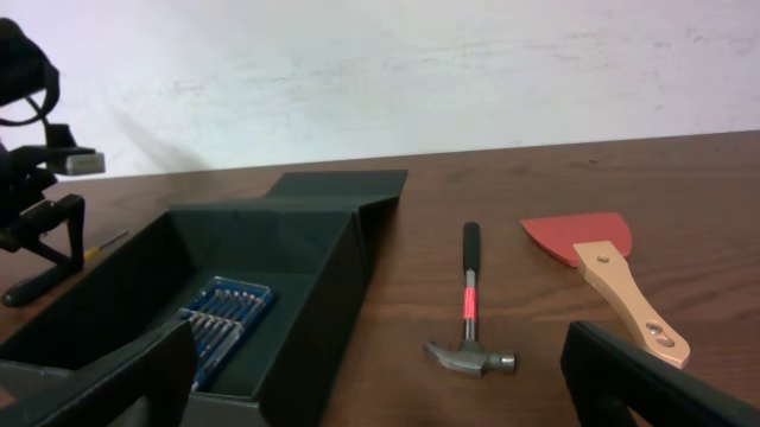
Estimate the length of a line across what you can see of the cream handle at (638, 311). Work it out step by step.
True size: about 12.6 cm
Edges: (584, 243), (683, 366)
Apparent size = sqrt((683 - 584)^2 + (366 - 243)^2) = 158 px
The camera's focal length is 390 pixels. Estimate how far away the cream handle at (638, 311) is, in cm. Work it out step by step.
Depth = focal length * true size / apparent size = 390 * 12.6 / 158 = 31.1 cm
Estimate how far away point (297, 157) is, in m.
0.647
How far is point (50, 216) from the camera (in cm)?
35.2
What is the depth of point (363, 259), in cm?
34.8
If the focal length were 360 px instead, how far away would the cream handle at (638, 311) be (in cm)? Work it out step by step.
Depth = focal length * true size / apparent size = 360 * 12.6 / 158 = 28.7 cm
